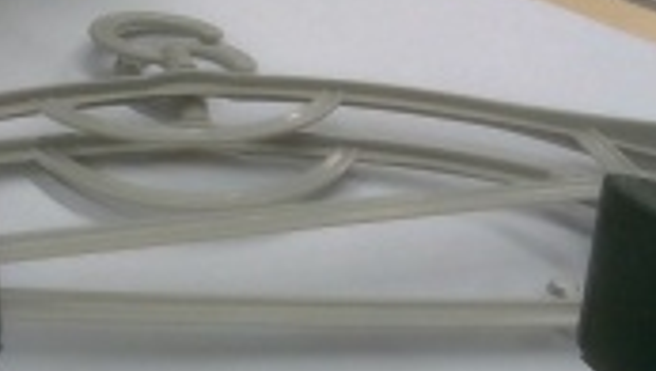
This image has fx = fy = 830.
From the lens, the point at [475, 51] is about 43 cm away.
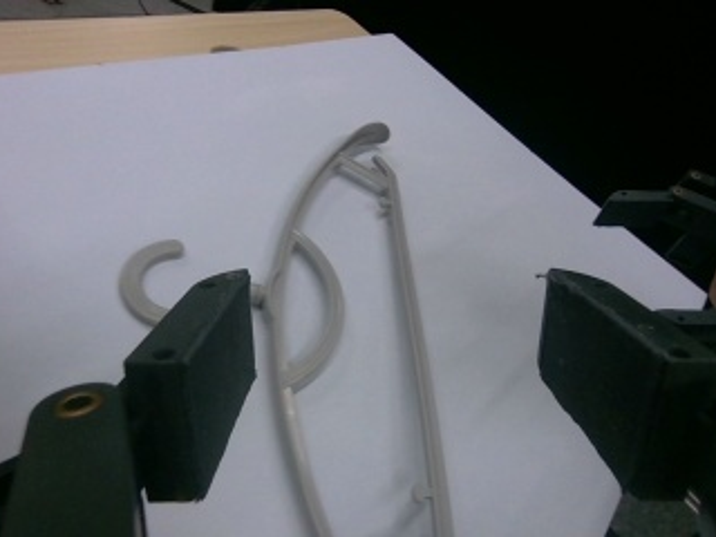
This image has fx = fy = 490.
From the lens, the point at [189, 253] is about 31 cm away.
